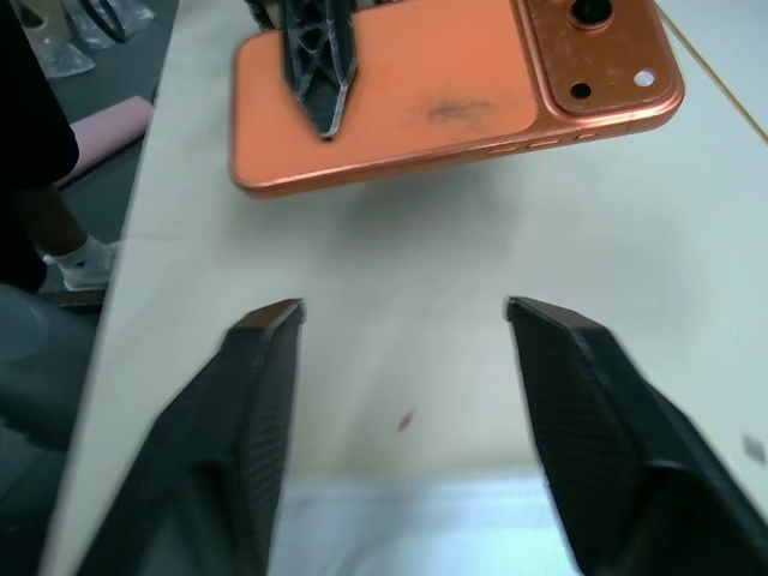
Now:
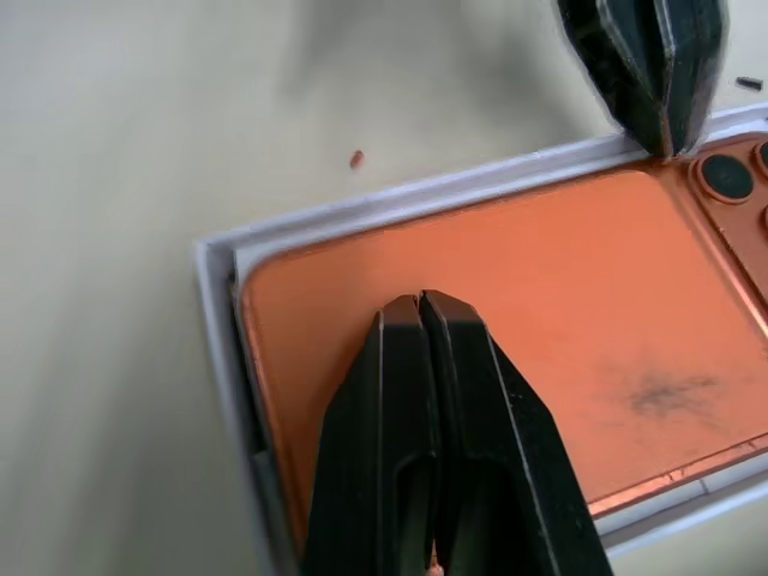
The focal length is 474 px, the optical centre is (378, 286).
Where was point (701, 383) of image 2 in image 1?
moved
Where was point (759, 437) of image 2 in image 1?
moved
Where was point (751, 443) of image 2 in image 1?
moved
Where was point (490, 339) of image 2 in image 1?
on the gripper
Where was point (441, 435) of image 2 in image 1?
on the gripper
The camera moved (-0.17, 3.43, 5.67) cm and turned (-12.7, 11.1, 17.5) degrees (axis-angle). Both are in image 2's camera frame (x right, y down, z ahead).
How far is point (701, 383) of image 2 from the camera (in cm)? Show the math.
Match in image 1: it moved, so can't triangulate
Estimated depth ≈ 10.1 cm
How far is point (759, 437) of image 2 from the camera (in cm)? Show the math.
Match in image 1: it moved, so can't triangulate
Estimated depth ≈ 9.8 cm
